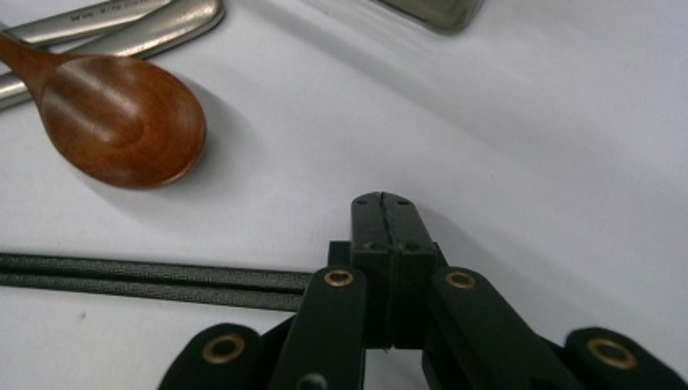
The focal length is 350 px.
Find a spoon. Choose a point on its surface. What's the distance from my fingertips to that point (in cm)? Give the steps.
Where the fingertips would meet: at (371, 222), depth ~ 11.2 cm
Spoon: at (122, 117), depth ~ 10.8 cm
Forward = object depth - fingertip depth = 10.8 - 11.2 = -0.4 cm
Right of the fingertips ~ -7.7 cm
Down from the fingertips ~ -3.3 cm
Straight-line distance = sqrt(forward**2 + right**2 + down**2) = sqrt((-0.4)**2 + (-7.7)**2 + (-3.3)**2) = 8.4 cm
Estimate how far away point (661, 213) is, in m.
0.11
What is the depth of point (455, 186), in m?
0.12
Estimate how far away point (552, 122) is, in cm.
12.3
